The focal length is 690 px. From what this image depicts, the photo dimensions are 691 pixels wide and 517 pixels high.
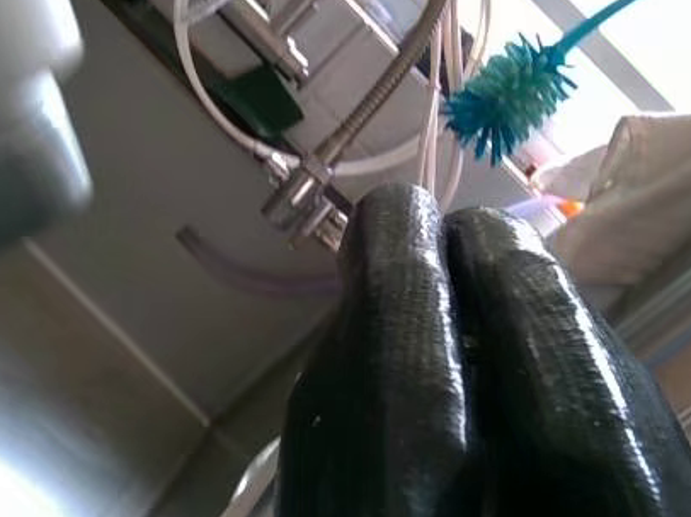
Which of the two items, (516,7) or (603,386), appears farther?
(516,7)

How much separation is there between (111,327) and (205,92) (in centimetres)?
25.0

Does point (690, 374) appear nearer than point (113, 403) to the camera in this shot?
Yes

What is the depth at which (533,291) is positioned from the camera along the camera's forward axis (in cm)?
7.1

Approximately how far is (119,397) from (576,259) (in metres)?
0.40

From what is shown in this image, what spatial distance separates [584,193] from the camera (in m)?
0.56

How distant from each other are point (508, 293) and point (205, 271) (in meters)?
0.56

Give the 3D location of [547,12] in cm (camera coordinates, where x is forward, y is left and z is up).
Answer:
(57.7, -17.5, 21.4)

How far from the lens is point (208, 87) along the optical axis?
56.4 centimetres

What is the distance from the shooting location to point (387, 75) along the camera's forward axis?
0.43 meters

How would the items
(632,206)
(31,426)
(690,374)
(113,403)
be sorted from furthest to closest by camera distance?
(113,403), (31,426), (632,206), (690,374)

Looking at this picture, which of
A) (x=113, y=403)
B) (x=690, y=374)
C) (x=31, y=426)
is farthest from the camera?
(x=113, y=403)

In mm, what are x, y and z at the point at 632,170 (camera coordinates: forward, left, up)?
(474, -201, 62)

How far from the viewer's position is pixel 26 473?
1.629 feet

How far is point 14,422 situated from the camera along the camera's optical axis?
1.695 feet

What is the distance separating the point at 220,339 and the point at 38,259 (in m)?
0.19

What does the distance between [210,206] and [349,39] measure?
18.9 centimetres

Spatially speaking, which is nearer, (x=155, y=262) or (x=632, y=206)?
(x=632, y=206)

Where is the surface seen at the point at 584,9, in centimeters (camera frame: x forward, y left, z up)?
(57.2, -20.6, 21.5)

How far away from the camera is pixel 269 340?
2.041 feet

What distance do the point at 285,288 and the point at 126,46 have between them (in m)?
0.25

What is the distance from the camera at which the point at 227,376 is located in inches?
25.29

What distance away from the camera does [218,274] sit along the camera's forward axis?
2.007 feet
